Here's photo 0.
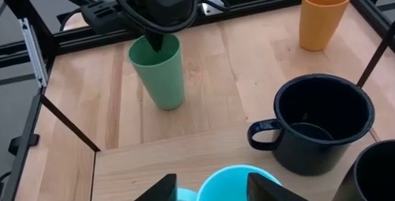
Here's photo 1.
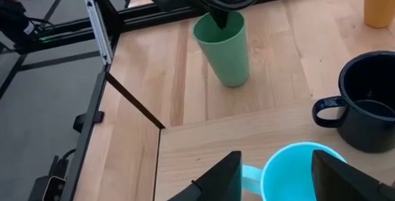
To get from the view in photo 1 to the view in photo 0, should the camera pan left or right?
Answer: Right
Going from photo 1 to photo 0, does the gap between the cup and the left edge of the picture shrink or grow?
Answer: Shrink
